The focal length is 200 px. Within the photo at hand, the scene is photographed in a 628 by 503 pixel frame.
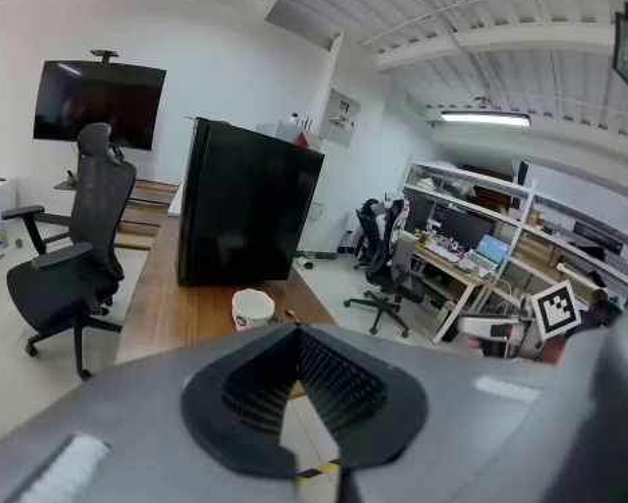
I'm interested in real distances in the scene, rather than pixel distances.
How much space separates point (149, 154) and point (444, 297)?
153.29 inches

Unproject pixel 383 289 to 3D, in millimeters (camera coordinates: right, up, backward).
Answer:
(608, -336, -1770)

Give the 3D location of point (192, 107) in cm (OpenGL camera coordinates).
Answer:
(-115.3, 137.5, -144.4)

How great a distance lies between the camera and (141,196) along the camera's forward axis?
151.1 cm

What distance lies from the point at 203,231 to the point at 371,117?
8.784 ft

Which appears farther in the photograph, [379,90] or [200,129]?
[379,90]

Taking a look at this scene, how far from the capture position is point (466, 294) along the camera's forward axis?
1634mm

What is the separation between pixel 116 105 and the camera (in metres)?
0.89

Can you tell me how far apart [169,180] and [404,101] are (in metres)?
3.51

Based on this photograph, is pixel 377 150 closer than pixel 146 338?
No

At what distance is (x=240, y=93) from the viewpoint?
1.59 metres

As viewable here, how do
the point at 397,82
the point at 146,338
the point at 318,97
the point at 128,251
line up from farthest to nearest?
the point at 397,82
the point at 318,97
the point at 128,251
the point at 146,338

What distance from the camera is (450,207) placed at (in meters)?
2.52

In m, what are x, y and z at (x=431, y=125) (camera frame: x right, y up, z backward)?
(2.278, 2.282, -3.142)

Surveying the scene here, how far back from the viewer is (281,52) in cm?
155.9

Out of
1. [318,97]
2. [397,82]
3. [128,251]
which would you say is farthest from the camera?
[397,82]

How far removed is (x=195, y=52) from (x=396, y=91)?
277.8 cm

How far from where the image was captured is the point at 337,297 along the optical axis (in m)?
2.14

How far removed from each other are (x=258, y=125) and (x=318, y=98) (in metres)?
0.81

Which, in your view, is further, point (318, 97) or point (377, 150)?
point (377, 150)

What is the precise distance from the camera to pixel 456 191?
3.55 metres

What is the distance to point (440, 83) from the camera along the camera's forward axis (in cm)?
202.9

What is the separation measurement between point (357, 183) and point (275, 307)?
2.42m
